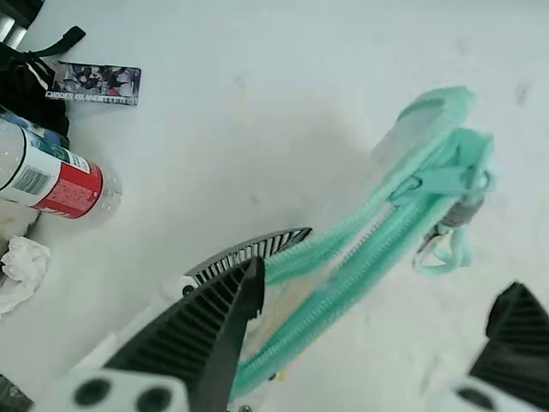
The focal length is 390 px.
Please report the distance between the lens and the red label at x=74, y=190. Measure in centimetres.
approximately 35.8 centimetres

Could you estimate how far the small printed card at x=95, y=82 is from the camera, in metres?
approximately 0.445 metres

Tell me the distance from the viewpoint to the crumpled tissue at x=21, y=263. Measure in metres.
approximately 0.408 metres

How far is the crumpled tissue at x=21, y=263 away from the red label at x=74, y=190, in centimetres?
approximately 12.2 centimetres

